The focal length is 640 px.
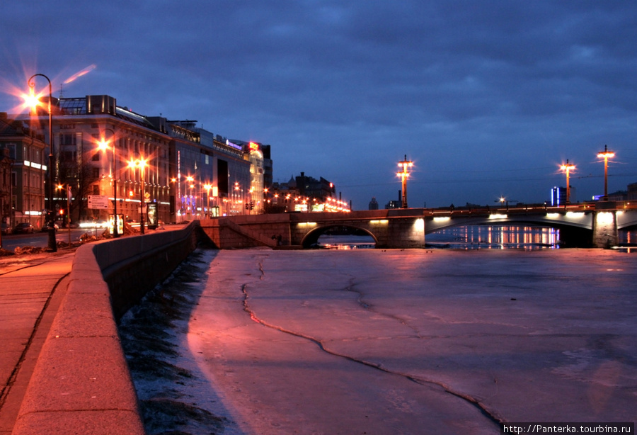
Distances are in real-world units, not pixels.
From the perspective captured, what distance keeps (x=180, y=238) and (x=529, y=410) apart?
1165 inches

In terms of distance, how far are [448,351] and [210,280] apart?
1990cm

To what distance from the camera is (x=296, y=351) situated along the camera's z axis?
1504 cm

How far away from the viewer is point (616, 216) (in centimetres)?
7950

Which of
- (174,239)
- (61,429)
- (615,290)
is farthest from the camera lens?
(174,239)

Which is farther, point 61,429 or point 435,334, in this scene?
point 435,334

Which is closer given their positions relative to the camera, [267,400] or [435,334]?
[267,400]

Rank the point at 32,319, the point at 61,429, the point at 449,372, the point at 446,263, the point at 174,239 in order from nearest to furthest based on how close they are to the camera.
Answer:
the point at 61,429
the point at 32,319
the point at 449,372
the point at 174,239
the point at 446,263

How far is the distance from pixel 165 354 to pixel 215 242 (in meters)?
62.4

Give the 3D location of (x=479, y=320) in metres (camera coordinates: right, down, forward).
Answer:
(4.83, 3.09, 19.19)

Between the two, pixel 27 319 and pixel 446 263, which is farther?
pixel 446 263

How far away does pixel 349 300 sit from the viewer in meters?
25.0

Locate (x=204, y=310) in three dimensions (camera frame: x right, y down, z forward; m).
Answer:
(-3.84, 3.13, 21.47)

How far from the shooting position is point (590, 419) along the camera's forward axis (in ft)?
32.8

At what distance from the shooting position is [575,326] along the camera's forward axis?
17953mm

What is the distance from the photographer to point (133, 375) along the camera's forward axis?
32.2ft

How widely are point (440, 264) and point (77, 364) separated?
4234cm

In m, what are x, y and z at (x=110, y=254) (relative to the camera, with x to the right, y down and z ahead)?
(-5.04, 0.90, 15.45)

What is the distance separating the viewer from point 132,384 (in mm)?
5254

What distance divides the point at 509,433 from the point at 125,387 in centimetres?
649

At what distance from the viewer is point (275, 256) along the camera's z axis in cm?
5900

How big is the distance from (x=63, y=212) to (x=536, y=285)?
60.3 m

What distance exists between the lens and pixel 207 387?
1106cm
